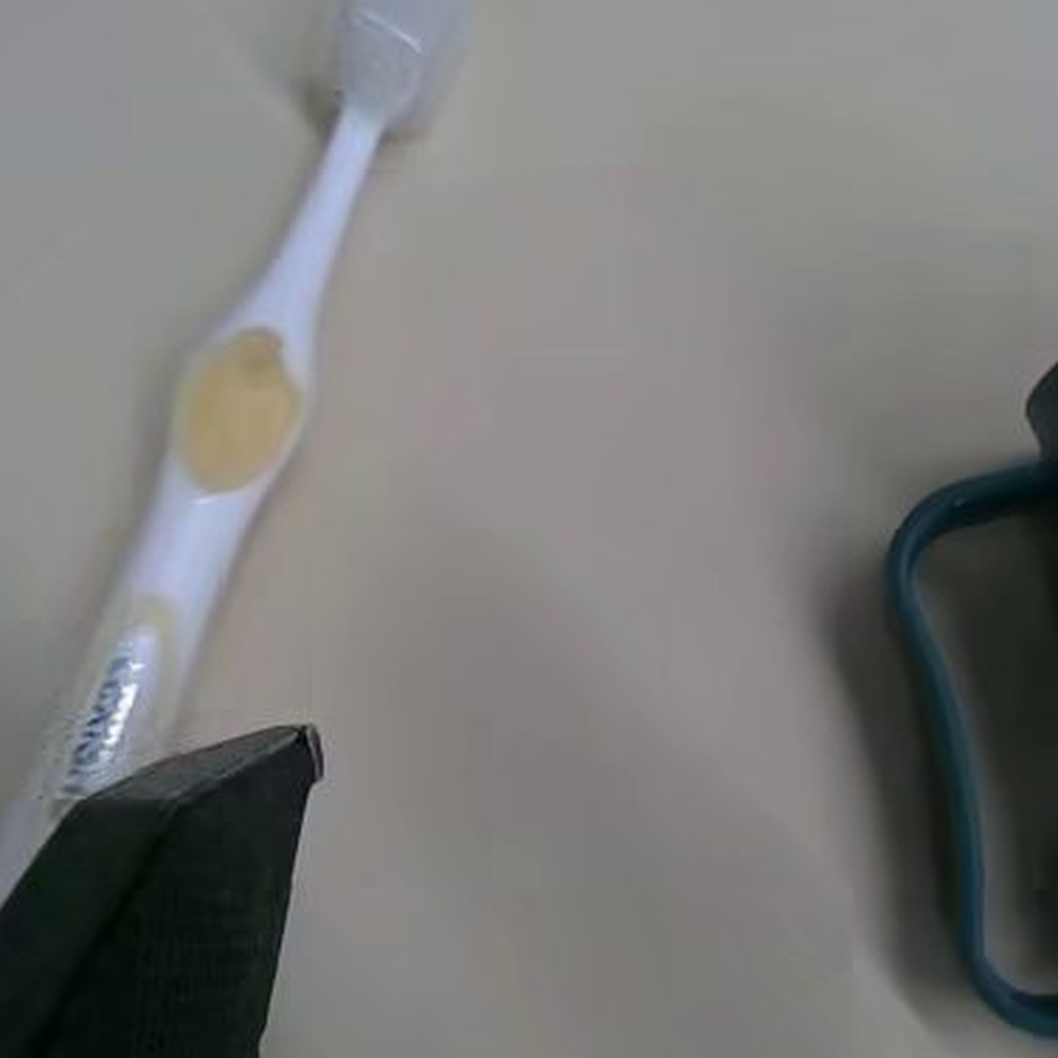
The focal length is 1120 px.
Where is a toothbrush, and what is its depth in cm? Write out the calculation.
Position in the image: (251, 375)
Edge pixels: (167, 450), (268, 493)
Apparent size = sqrt((268 - 167)^2 + (493 - 450)^2) = 110 px
Actual size ≈ 1.5 cm
Distance from the camera = focal length * actual size / apparent size = 1120 * 1.5 / 110 = 15.3 cm
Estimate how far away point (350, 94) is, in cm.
17.1
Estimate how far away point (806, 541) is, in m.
0.173
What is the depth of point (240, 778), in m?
0.083
